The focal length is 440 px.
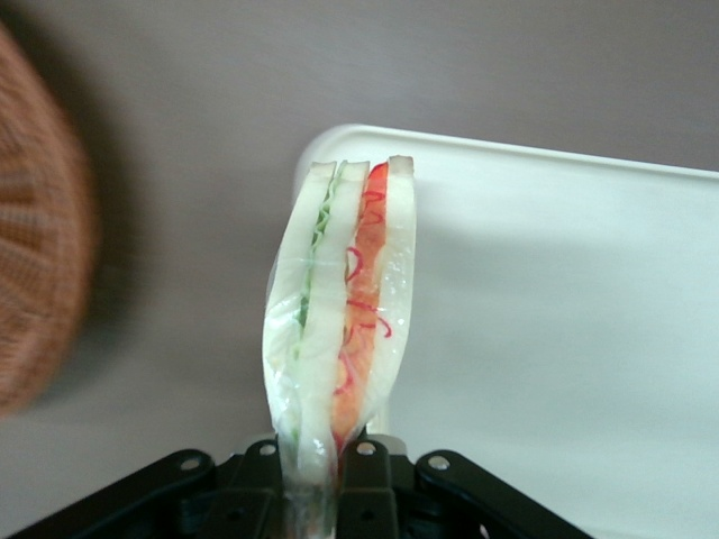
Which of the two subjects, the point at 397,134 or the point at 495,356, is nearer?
the point at 397,134

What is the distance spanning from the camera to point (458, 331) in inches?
10.79

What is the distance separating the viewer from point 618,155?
0.241 m

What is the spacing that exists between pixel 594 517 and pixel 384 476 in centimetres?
27.7

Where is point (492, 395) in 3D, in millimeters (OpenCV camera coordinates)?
(85, 79, 283)

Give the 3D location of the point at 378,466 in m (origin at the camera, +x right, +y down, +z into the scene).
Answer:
(0.004, 0.048, 0.109)

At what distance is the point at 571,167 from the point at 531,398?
0.145m

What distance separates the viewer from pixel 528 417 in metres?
0.285

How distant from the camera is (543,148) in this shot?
243 mm

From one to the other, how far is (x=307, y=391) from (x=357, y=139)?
0.169 meters

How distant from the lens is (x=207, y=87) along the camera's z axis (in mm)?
250

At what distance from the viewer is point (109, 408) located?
1.022ft

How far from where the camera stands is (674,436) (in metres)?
0.279

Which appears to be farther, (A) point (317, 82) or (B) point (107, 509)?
(A) point (317, 82)

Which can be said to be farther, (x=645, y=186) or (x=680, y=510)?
(x=680, y=510)

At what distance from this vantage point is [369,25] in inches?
9.26

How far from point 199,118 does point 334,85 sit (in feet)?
0.268

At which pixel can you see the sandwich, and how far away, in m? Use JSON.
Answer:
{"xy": [340, 303], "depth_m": 0.129}
